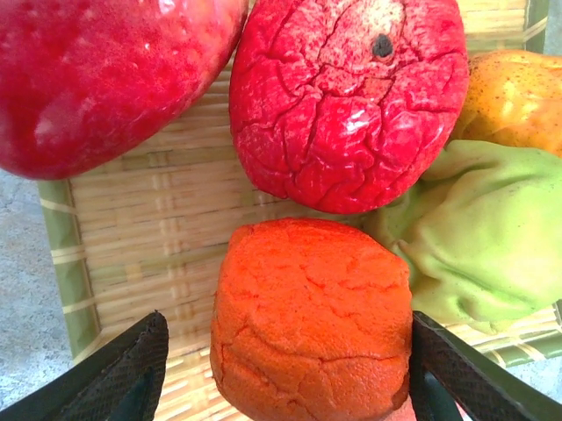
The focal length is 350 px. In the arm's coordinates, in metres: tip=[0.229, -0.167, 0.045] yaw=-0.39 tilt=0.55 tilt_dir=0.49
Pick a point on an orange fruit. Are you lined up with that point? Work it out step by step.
Orange fruit: pixel (312, 320)
Where the gripper would land: (284, 330)
Gap right in the image ≈ -0.001 m
Gap up in the image ≈ 0.009 m
Image right, in the arm's axes = (cos(yaw), sin(yaw)) = (cos(-0.39), sin(-0.39)) = (0.925, -0.380)
Image up, in the arm's axes = (-sin(yaw), cos(yaw)) = (0.380, 0.925)
Move = gap right * image right + gap up * image up = -0.001 * (0.925, -0.380) + 0.009 * (0.380, 0.925) = (0.002, 0.009) m
Target = tip + move = (0.229, -0.167) + (0.002, 0.009) = (0.231, -0.158) m
Length of the move = sqrt(0.002^2 + 0.009^2) = 0.009 m
Lined up (within 0.02 m)? 0.009 < 0.02, so yes
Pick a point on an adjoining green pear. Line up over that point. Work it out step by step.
Adjoining green pear: pixel (474, 246)
Where the gripper would land: (284, 330)
Gap right in the image ≈ 0.046 m
Gap up in the image ≈ 0.023 m
Image right, in the arm's axes = (cos(yaw), sin(yaw)) = (cos(-0.39), sin(-0.39)) = (0.925, -0.380)
Image up, in the arm's axes = (-sin(yaw), cos(yaw)) = (0.380, 0.925)
Move = gap right * image right + gap up * image up = 0.046 * (0.925, -0.380) + 0.023 * (0.380, 0.925) = (0.051, 0.004) m
Target = tip + move = (0.229, -0.167) + (0.051, 0.004) = (0.280, -0.163) m
Length of the move = sqrt(0.051^2 + 0.004^2) = 0.051 m
Lined up to begin with (within 0.02 m)? 0.051 >= 0.02, so no
